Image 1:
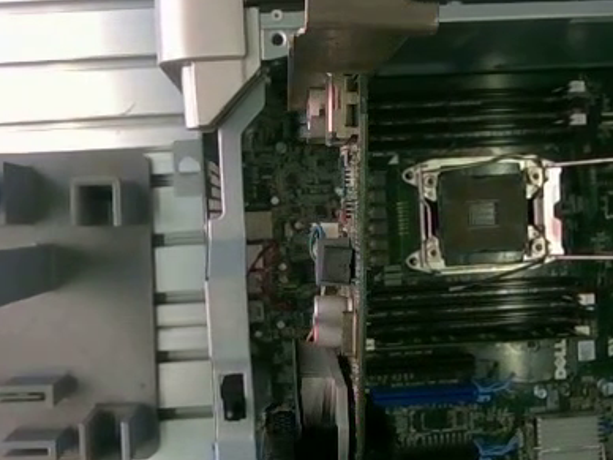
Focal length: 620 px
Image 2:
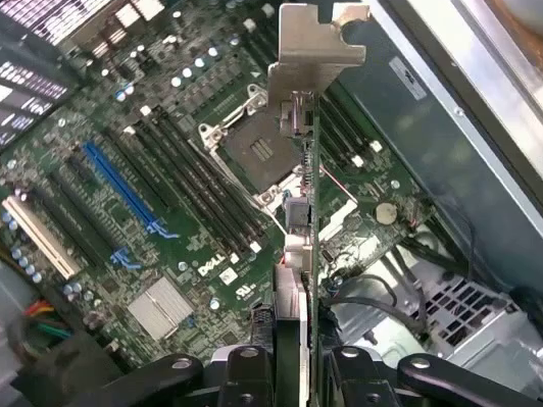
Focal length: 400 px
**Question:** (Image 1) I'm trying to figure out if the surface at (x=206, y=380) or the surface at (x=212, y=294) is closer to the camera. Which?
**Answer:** The surface at (x=212, y=294).

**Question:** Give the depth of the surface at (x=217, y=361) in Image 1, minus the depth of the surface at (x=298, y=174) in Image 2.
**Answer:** -4.0 in.

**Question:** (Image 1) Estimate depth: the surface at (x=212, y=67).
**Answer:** 9.9 in.

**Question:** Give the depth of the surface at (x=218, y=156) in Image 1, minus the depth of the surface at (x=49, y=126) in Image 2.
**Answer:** -3.4 in.

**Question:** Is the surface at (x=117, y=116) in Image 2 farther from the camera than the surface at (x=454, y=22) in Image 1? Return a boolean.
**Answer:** True

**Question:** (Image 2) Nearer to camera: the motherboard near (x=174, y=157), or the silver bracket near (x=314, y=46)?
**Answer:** The silver bracket.

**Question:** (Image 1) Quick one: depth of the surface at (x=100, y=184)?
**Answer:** 14.7 in.

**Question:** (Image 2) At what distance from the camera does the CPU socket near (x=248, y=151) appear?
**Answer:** 13.9 in.

